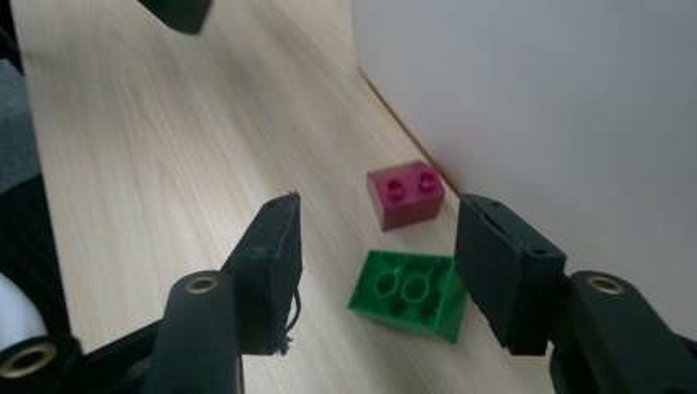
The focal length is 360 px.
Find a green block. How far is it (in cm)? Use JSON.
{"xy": [410, 293], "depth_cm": 15.8}
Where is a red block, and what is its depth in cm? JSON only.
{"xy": [405, 186], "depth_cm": 17.1}
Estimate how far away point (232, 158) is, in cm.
22.4
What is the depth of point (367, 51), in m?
0.216
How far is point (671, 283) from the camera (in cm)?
10.3
